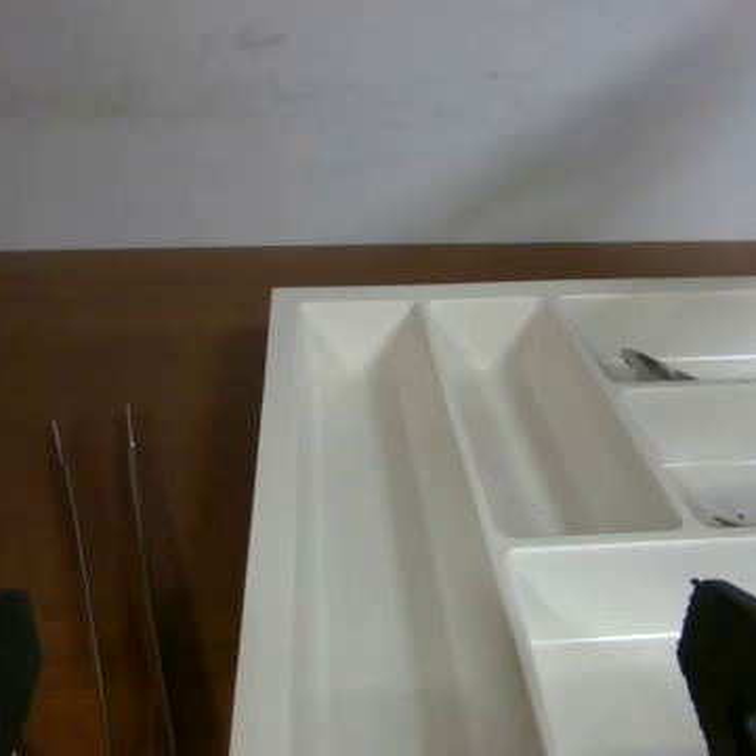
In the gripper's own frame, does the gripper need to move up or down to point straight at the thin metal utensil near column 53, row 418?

Down.

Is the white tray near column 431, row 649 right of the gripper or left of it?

Right.

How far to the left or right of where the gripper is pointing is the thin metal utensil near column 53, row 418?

Left by 18.3 cm.

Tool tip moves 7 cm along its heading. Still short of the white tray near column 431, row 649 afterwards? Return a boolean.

True

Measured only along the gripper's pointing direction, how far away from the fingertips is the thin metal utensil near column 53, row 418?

27.6 cm.

